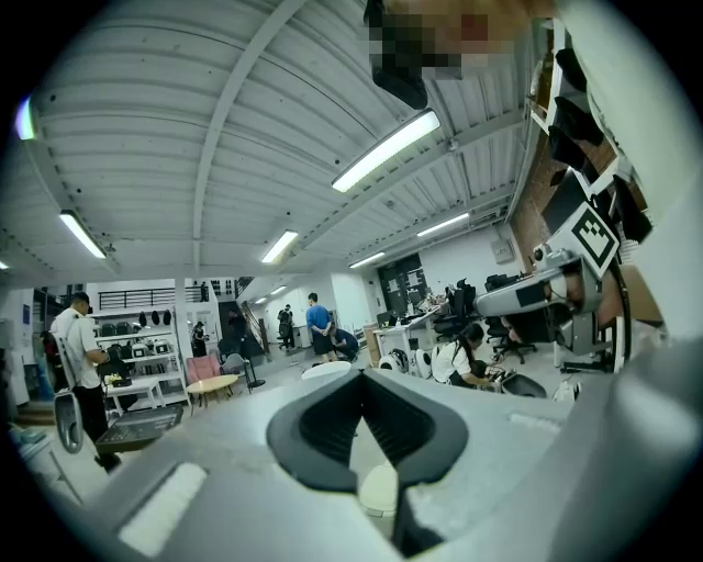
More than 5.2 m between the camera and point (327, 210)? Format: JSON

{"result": false}

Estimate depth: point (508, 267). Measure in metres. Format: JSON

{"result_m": 3.41}

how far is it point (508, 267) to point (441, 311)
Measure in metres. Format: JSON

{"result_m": 2.43}

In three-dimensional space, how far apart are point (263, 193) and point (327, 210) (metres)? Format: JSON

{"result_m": 1.04}

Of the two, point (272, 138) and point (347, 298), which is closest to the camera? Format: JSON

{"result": "point (272, 138)"}

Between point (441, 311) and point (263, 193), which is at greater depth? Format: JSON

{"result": "point (441, 311)"}

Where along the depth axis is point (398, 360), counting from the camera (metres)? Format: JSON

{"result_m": 2.21}

